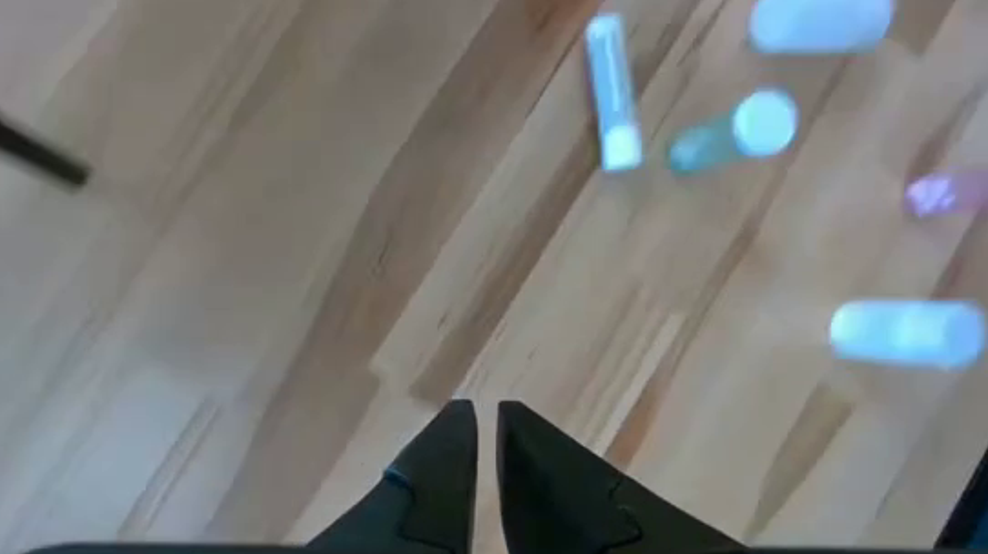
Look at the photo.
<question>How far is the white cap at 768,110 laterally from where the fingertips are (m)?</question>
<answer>I'd say 0.131 m to the right.</answer>
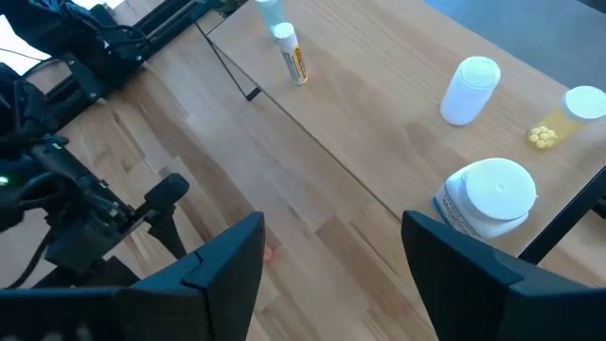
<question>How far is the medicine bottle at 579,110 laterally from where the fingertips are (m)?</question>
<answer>I'd say 0.178 m to the right.</answer>
